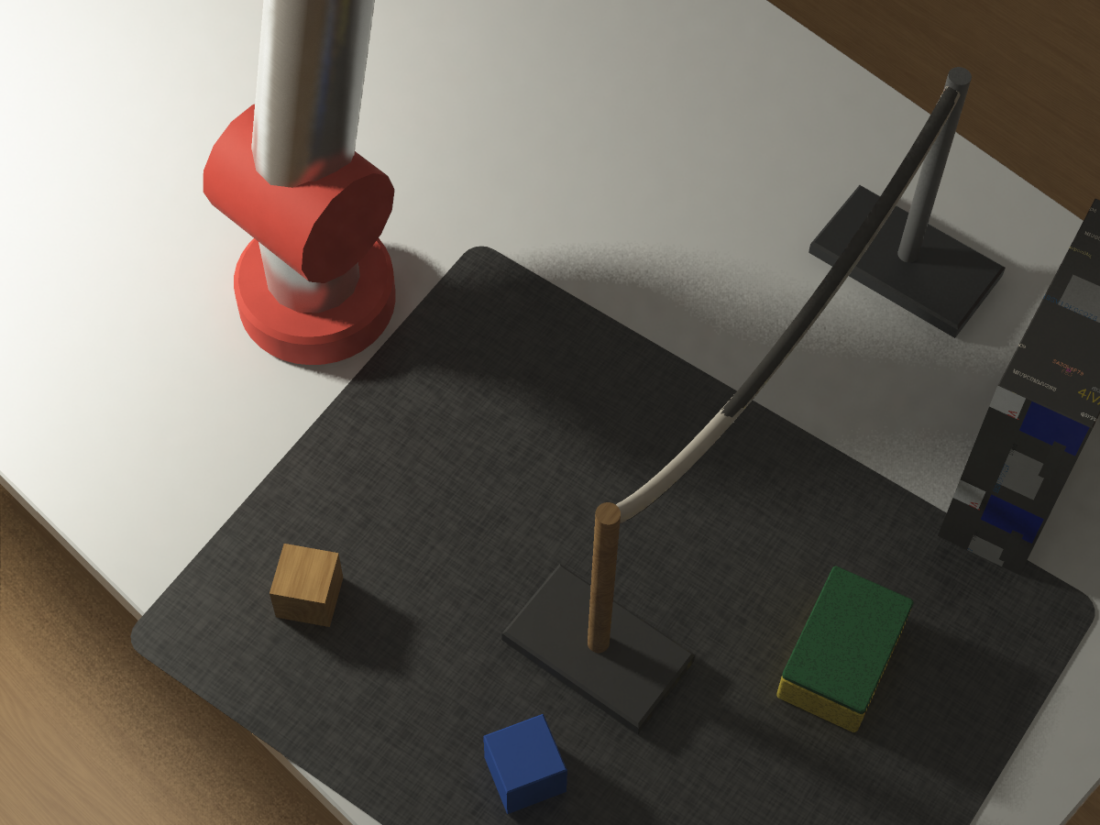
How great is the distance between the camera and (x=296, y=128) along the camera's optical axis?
4.009 feet

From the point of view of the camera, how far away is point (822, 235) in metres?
1.436

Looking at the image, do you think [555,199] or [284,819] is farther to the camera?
[284,819]

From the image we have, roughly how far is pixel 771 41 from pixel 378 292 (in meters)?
0.406

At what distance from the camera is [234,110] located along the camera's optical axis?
151.2cm

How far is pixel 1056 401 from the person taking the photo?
1.148m

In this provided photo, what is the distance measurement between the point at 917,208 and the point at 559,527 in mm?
341

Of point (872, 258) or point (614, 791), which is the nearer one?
point (614, 791)

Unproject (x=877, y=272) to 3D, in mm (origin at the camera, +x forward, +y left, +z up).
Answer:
(1419, -241, 103)

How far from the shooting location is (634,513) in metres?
1.138

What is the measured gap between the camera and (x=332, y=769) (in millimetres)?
1236

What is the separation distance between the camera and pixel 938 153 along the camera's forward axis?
4.309ft

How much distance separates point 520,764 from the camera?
119.6 cm

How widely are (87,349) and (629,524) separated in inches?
16.32

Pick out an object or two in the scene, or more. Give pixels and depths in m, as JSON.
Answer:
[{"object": "cube", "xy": [525, 764], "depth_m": 1.197}, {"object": "sponge", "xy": [844, 649], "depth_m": 1.240}]

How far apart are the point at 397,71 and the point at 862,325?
1.393 ft

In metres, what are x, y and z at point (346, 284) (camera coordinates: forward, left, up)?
(1.367, 0.144, 0.091)
